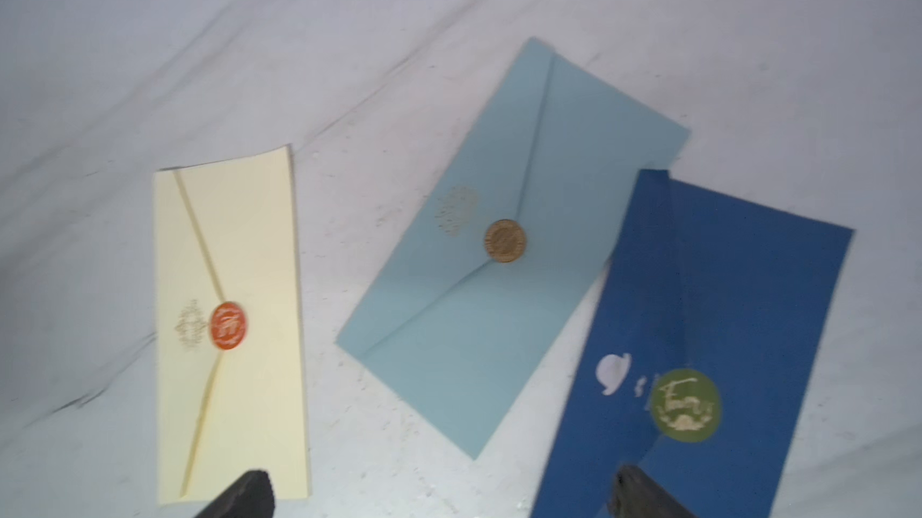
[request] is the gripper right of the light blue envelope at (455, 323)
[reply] Nope.
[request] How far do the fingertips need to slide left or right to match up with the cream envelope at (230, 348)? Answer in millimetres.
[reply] left by 148
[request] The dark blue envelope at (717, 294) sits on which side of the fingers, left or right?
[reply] right
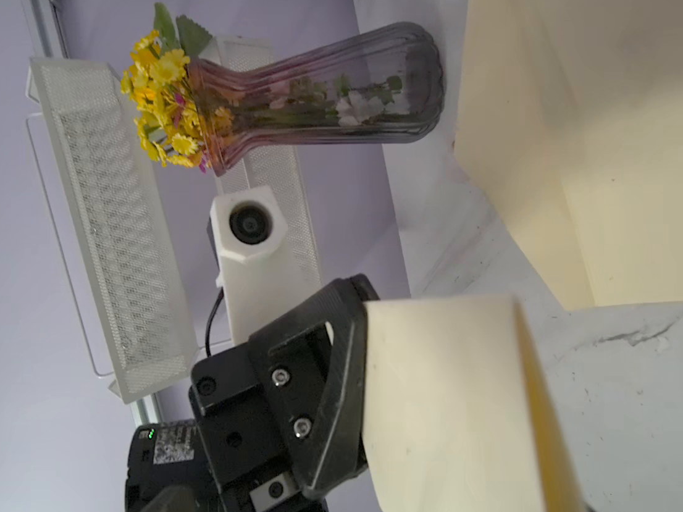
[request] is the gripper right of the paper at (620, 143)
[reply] Nope.
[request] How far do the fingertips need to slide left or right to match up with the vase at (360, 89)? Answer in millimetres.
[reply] left by 2
